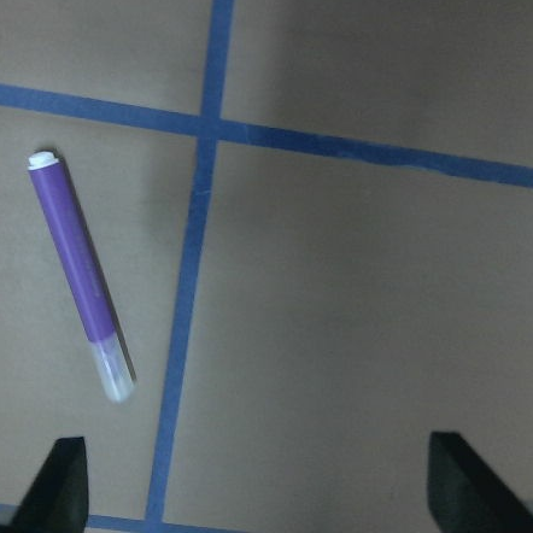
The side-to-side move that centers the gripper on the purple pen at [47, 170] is 91 mm to the left.
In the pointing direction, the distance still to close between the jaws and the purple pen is 115 mm.
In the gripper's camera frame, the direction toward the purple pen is up.
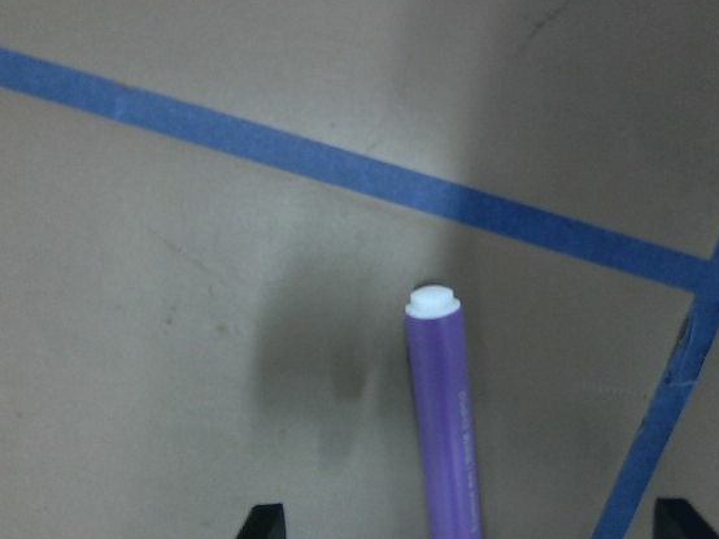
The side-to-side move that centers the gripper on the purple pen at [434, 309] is 8 mm to the left.
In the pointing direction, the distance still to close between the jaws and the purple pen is 11 mm.
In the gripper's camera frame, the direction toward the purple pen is up.
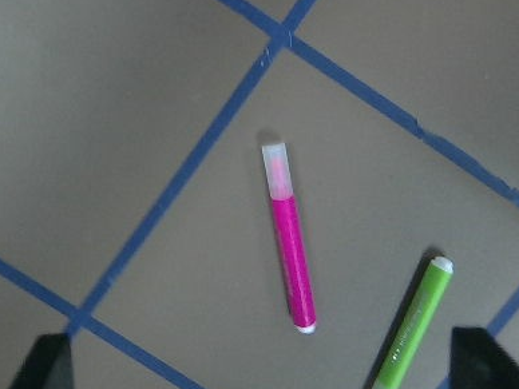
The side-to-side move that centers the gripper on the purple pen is 44 mm to the right.
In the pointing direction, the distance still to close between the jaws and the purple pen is 252 mm.
